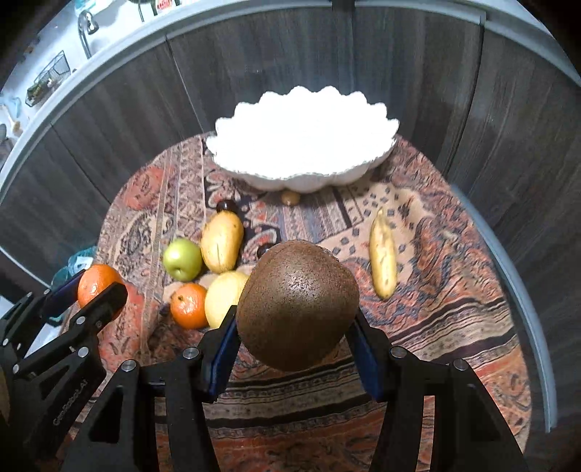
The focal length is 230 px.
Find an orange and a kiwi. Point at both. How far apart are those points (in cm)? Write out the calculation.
Orange: pixel (186, 304), depth ≈ 19.6 cm
Kiwi: pixel (299, 298), depth ≈ 8.1 cm
Difference in the image plane ≈ 11.2 cm
Depth difference = 19.6 − 8.1 = 11.5 cm
Total distance = √(difference in the image plane² + depth difference²) = √(11.2² + 11.5²) = 16.1 cm
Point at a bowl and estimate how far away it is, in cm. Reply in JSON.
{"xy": [303, 141], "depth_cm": 35.0}
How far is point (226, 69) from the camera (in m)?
0.39
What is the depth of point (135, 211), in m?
0.33
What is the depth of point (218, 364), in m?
0.07
